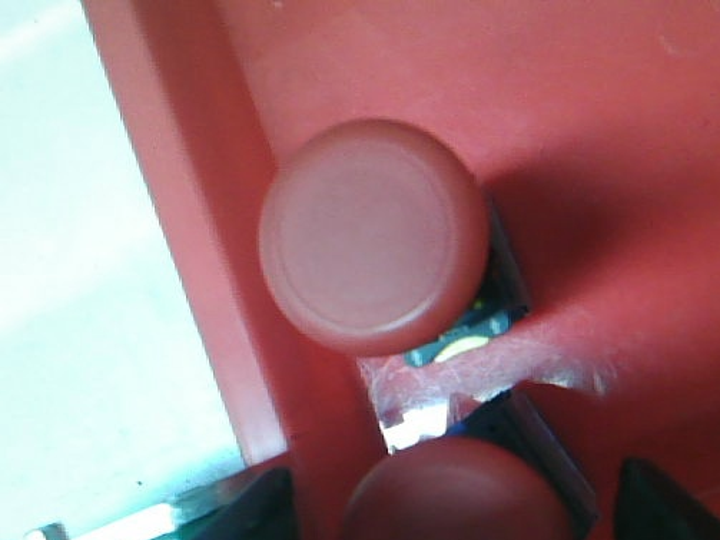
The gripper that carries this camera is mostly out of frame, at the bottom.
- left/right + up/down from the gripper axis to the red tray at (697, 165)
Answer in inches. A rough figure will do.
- The gripper should go 2 in to the right and 2 in up.
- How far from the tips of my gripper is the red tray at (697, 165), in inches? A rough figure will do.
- Around 4 in to the red tray at (697, 165).
